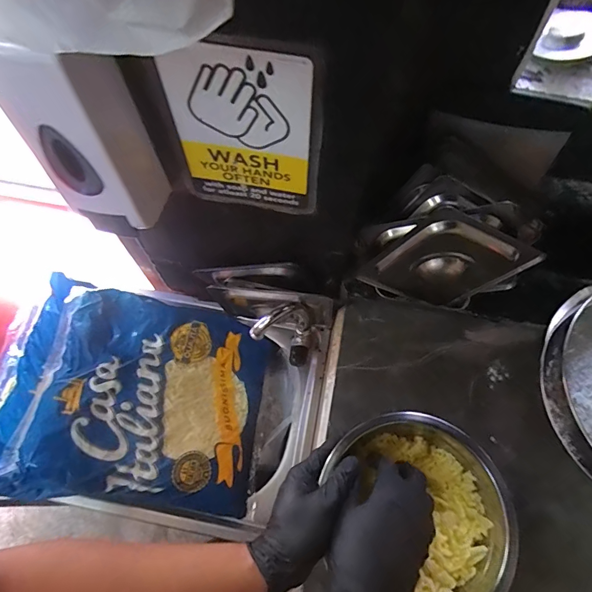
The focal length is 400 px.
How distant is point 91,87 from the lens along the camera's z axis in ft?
0.910

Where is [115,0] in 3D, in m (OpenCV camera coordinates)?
(-0.099, -0.162, 0.220)

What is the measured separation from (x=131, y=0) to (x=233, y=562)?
427 millimetres

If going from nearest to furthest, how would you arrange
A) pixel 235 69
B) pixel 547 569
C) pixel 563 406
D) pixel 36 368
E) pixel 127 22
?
pixel 127 22
pixel 235 69
pixel 563 406
pixel 547 569
pixel 36 368

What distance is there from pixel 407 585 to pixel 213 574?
6.84 inches

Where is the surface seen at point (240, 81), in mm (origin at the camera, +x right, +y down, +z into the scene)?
(-43, -166, 311)

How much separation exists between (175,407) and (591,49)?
66.1 cm

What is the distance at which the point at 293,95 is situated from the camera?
31.0 centimetres

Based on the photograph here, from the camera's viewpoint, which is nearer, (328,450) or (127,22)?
(127,22)

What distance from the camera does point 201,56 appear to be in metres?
0.293

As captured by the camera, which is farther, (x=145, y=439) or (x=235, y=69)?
(x=145, y=439)

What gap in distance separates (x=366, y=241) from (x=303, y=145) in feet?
0.622

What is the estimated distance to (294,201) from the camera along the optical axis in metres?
0.431

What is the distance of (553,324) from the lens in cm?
47.5

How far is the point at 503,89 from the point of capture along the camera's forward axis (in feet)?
1.394

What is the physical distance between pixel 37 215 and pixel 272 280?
646mm

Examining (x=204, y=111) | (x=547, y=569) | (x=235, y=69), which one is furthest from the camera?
(x=547, y=569)

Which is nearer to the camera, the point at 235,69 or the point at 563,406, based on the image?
the point at 235,69

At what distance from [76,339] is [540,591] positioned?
0.668 metres

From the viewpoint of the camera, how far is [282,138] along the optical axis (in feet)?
1.156

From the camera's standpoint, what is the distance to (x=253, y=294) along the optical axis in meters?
0.568

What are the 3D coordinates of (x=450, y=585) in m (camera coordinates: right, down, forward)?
(0.155, 0.291, 0.403)

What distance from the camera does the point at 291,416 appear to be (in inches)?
25.24
